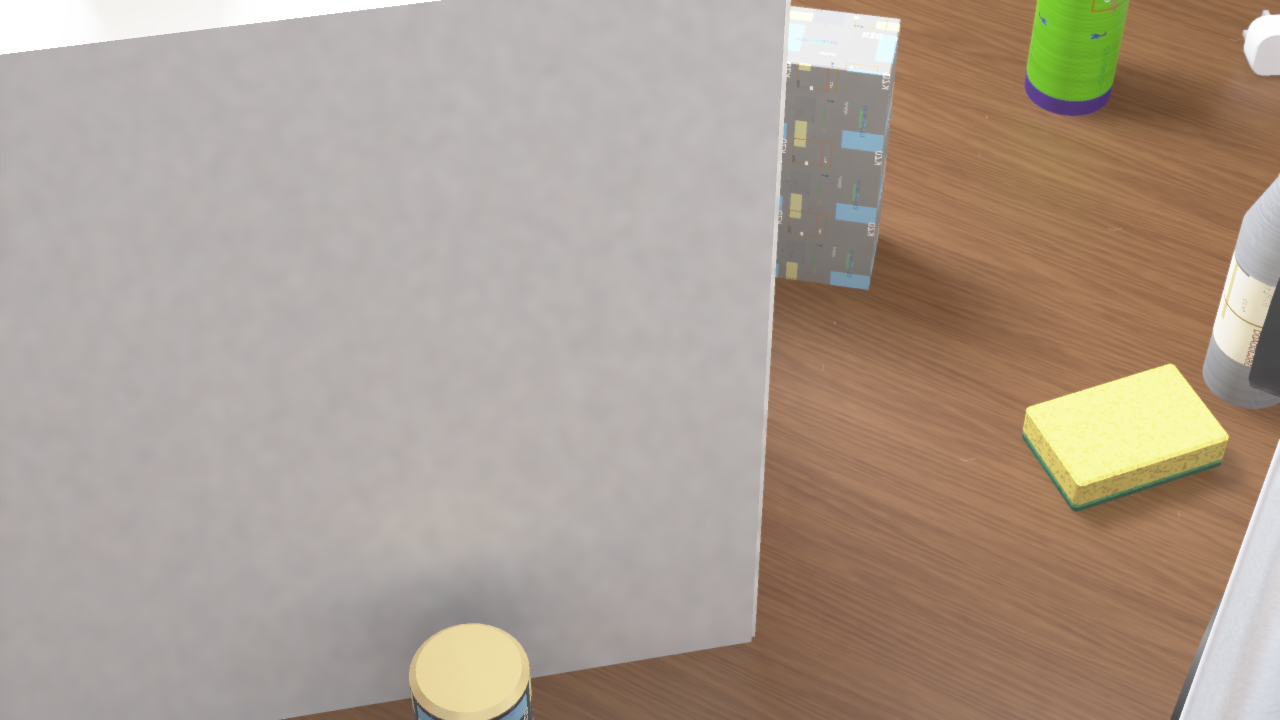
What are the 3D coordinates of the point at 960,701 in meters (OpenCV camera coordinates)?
(0.194, 0.207, 1.297)

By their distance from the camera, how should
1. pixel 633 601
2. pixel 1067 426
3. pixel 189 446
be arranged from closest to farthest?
pixel 189 446, pixel 633 601, pixel 1067 426

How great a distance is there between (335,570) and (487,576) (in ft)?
0.291

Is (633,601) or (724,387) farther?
(633,601)

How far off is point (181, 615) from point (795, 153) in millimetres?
530

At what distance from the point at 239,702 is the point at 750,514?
0.324 metres

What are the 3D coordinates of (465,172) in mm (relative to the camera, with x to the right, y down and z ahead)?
(-82, -88, 1008)

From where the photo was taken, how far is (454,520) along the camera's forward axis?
118.9 cm

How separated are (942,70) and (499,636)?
2.391 ft

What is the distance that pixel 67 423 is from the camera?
1075 millimetres

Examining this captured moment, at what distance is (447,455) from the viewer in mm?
1149

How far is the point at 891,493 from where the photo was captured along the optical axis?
4.625 ft

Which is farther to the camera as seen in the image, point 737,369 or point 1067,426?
point 1067,426

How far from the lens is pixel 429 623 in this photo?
4.105 ft

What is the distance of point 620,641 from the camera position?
130.1cm

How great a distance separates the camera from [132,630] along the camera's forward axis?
1203 millimetres

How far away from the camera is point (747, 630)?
4.326 feet
